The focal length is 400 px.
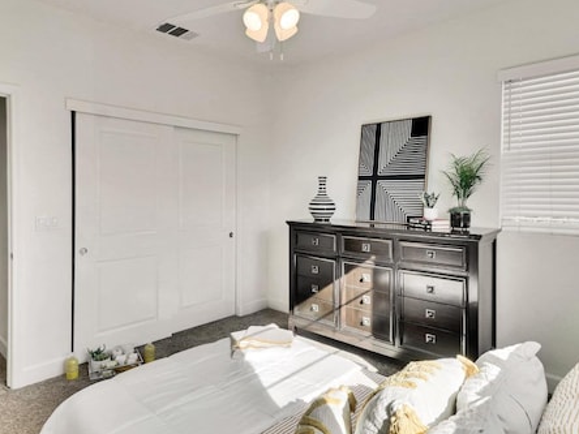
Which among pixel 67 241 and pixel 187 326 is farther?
pixel 187 326

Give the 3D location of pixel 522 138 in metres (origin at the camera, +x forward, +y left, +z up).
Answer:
(3.13, -1.66, 0.57)

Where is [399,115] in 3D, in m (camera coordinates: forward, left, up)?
(3.68, -0.95, 0.90)

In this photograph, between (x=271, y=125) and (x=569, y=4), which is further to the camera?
(x=271, y=125)

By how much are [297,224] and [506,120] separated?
1.79 m

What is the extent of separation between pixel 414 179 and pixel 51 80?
9.82 ft

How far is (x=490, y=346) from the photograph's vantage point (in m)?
3.10

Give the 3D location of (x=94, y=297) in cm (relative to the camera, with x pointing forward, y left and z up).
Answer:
(314, 161, -67)

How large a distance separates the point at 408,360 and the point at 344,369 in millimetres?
1395

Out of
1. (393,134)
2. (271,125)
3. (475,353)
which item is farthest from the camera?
(271,125)

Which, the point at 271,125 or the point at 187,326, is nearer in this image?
the point at 187,326

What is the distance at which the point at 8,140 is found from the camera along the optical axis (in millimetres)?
2602

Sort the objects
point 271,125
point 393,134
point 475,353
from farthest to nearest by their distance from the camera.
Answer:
point 271,125 → point 393,134 → point 475,353

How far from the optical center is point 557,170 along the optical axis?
301cm

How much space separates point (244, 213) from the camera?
4431 millimetres

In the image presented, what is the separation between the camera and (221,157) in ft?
13.7

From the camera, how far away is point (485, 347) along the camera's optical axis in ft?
9.77

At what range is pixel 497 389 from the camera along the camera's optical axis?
121 centimetres

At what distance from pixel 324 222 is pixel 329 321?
34.0 inches

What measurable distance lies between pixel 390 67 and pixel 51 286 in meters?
3.38

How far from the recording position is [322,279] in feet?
11.7

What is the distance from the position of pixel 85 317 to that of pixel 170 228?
1080 millimetres

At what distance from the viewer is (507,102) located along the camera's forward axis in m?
3.17
